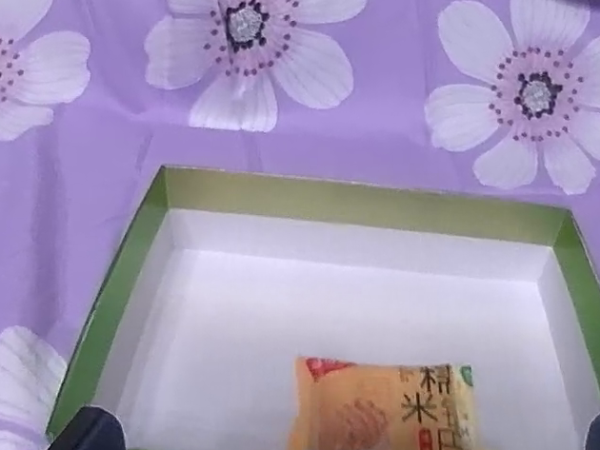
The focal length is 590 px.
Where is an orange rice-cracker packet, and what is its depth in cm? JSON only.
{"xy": [385, 416], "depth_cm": 26.2}
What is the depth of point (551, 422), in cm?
32.8
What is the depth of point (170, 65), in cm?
53.9
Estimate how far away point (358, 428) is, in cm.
25.6
